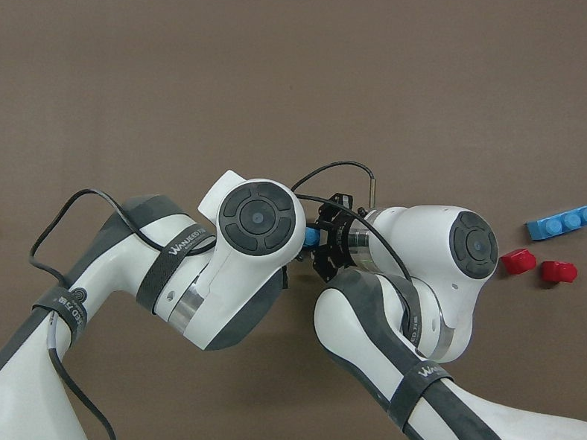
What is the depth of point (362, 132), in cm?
87.2
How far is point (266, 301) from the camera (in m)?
0.489
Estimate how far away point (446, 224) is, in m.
0.521
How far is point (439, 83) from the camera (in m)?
0.881
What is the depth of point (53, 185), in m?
0.850
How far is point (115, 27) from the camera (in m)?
0.890
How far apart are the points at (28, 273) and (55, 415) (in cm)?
53.7
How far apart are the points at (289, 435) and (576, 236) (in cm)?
57.4
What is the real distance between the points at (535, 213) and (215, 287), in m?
0.617
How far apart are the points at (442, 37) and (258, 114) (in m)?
0.348
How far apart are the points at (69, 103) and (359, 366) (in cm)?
66.9
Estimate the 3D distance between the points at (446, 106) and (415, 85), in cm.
6.5
